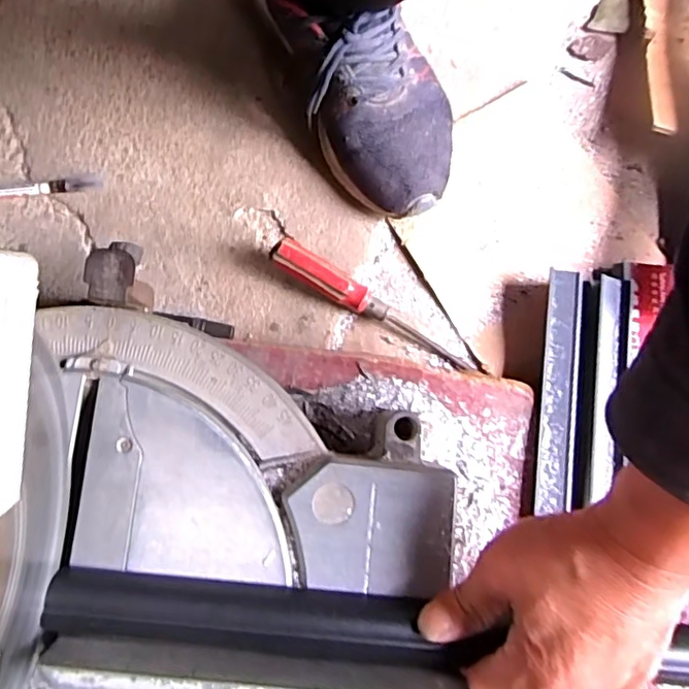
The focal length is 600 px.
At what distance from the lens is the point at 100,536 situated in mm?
362

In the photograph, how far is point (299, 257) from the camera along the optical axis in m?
0.474

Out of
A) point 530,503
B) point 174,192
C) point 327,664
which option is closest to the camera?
point 327,664

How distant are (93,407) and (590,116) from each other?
0.489m

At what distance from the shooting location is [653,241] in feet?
1.723

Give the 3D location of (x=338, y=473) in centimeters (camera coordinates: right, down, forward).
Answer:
(-0.4, 8.2, 38.2)

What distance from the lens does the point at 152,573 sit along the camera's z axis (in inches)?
14.26

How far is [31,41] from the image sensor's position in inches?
20.67

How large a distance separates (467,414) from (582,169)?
24.9 centimetres

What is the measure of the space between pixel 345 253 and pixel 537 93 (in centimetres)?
23.5

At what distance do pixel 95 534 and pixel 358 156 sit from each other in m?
0.337

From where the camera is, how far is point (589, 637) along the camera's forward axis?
11.90 inches

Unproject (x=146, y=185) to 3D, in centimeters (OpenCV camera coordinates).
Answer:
(-17.3, -14.0, 50.9)

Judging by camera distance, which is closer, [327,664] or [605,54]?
[327,664]

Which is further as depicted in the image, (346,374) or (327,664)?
(346,374)

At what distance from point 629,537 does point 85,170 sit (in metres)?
0.485

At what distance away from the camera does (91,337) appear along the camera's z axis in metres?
0.398

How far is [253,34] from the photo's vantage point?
0.543 m

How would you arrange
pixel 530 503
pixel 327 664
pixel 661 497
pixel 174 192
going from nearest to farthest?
pixel 661 497
pixel 327 664
pixel 530 503
pixel 174 192

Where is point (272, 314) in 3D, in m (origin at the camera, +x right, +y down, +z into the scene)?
(-0.060, -0.026, 0.495)

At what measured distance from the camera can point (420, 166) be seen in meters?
0.484

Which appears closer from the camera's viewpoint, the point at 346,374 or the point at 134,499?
the point at 134,499

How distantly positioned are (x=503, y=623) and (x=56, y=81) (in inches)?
21.84
